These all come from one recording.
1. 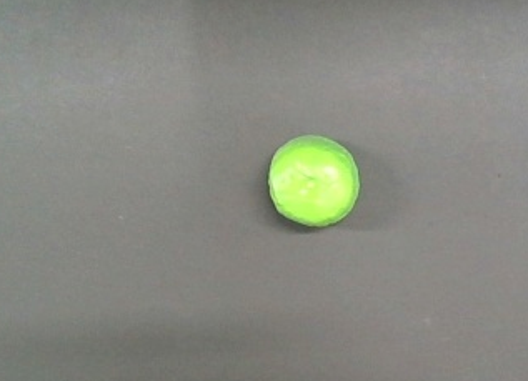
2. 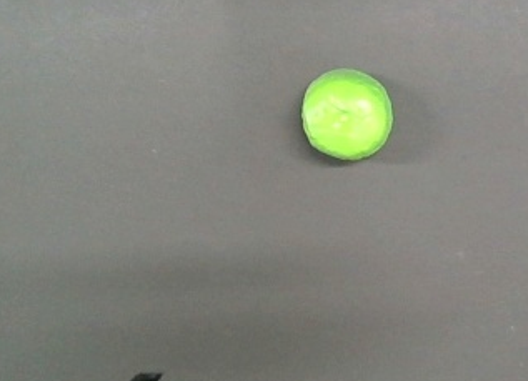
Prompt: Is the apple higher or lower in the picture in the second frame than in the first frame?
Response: higher

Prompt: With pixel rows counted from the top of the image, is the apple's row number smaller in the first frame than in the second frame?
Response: no

